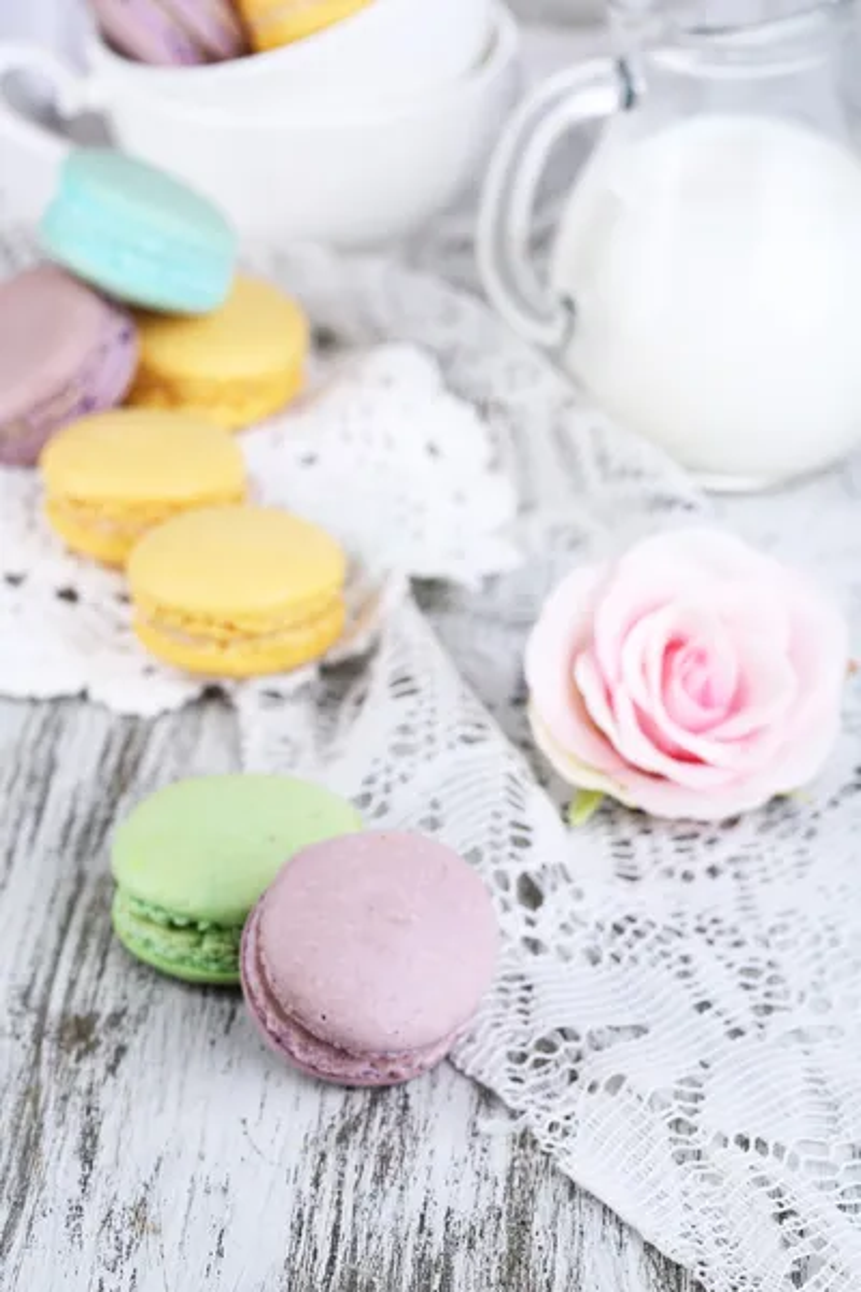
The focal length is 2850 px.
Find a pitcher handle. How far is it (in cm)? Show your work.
Position in the image: (521, 194)
Edges: (506, 319), (567, 69)
Apparent size = √((567 - 506)² + (319 - 69)²) = 257 px
Physical size ≈ 6.0 cm
Distance from the camera = focal length × physical size / apparent size = 2850 × 6.0 / 257 = 66.5 cm
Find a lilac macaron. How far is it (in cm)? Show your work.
Position in the image: (369, 957)
Edges: (276, 1049), (463, 862)
Apparent size = √((463 - 276)² + (1049 - 862)²) = 264 px
Physical size ≈ 4.6 cm
Distance from the camera = focal length × physical size / apparent size = 2850 × 4.6 / 264 = 49.7 cm
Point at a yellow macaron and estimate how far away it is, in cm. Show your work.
Position in the image: (237, 591)
Edges: (130, 588), (343, 593)
Apparent size = √((343 - 130)² + (593 - 588)²) = 213 px
Physical size ≈ 4.4 cm
Distance from the camera = focal length × physical size / apparent size = 2850 × 4.4 / 213 = 58.9 cm
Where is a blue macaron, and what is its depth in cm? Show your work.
Position in the image: (138, 233)
Edges: (59, 188), (229, 287)
Apparent size = √((229 - 59)² + (287 - 188)²) = 197 px
Physical size ≈ 4.5 cm
Distance from the camera = focal length × physical size / apparent size = 2850 × 4.5 / 197 = 65.1 cm
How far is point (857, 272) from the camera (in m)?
0.626
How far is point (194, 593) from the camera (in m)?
0.582
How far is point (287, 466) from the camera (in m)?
0.658
